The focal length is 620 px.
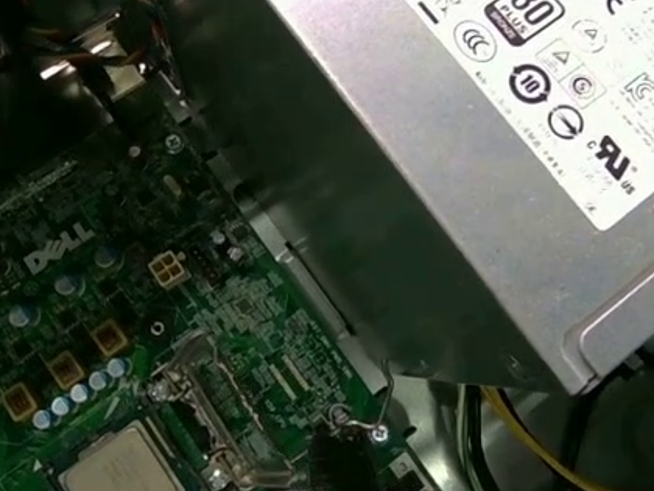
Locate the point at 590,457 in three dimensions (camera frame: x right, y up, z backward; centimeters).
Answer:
(10.0, -8.0, -23.9)

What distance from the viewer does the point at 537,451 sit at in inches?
7.59

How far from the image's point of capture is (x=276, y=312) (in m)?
0.23

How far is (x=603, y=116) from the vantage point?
0.10m

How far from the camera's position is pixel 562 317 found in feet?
0.30

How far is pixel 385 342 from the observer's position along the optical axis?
197mm

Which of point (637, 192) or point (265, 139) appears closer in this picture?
point (637, 192)

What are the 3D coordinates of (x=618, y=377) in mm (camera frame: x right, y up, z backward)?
(114, -51, -246)

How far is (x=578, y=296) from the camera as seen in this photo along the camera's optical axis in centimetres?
9.3

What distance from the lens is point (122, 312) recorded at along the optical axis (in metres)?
0.22

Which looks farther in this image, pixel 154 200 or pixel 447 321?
pixel 154 200

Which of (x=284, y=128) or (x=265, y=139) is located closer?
(x=284, y=128)

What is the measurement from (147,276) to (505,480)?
15.3cm

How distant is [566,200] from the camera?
0.10 metres

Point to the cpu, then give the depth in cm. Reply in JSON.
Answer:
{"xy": [120, 480], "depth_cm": 20.7}

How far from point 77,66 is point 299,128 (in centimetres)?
11.3

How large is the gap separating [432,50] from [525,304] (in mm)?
42

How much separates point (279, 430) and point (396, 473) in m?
0.04
